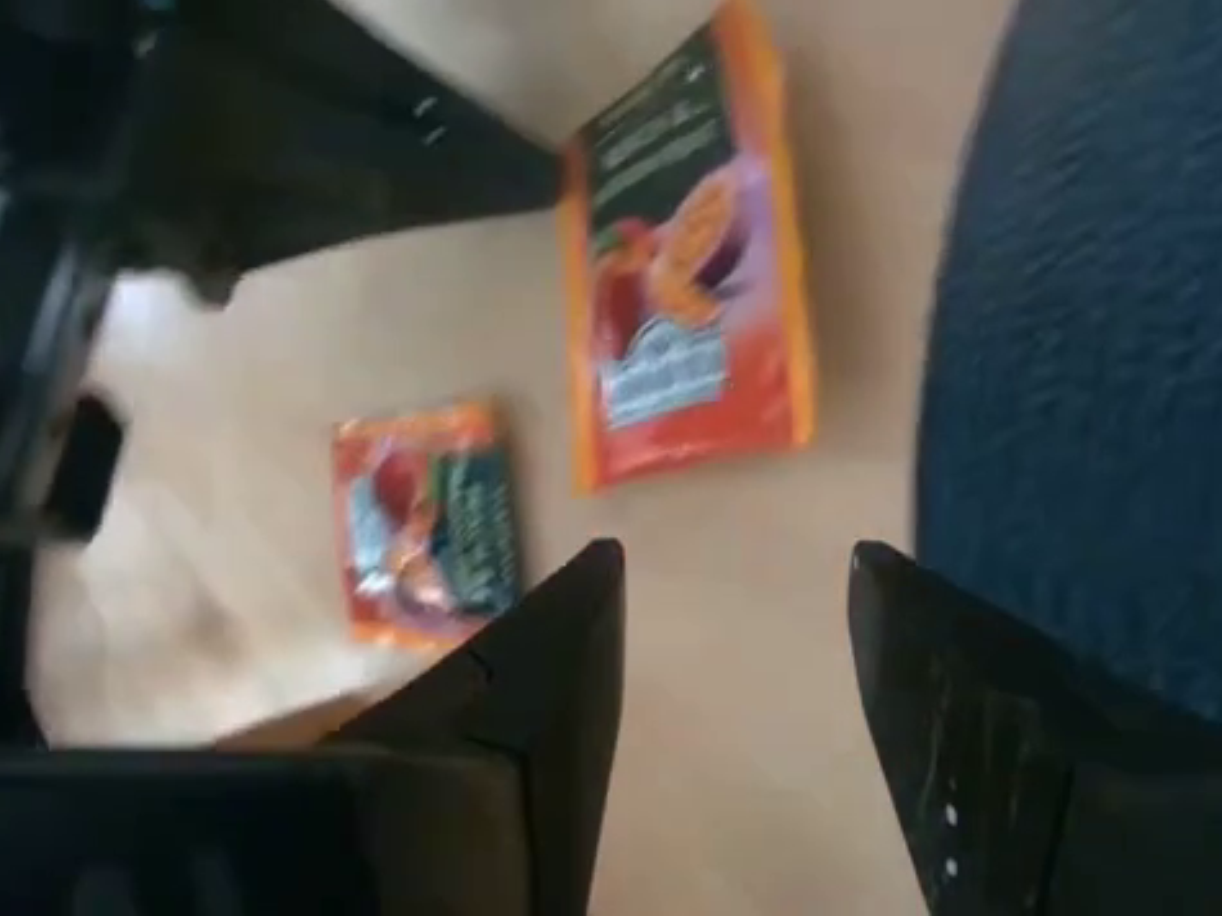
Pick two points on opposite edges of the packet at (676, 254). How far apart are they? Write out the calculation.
True size: about 7.5 cm
Opposite edges: (656, 72), (700, 459)
Size in pixels = sqrt((700 - 656)^2 + (459 - 72)^2) = 389 px
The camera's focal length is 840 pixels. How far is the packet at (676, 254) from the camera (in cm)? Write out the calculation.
Depth = focal length * true size / size in pixels = 840 * 7.5 / 389 = 16.2 cm
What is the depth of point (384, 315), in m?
0.229
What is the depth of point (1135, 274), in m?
0.113
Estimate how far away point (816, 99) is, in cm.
14.2
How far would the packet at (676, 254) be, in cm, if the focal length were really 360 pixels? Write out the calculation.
Depth = focal length * true size / size in pixels = 360 * 7.5 / 389 = 6.9 cm
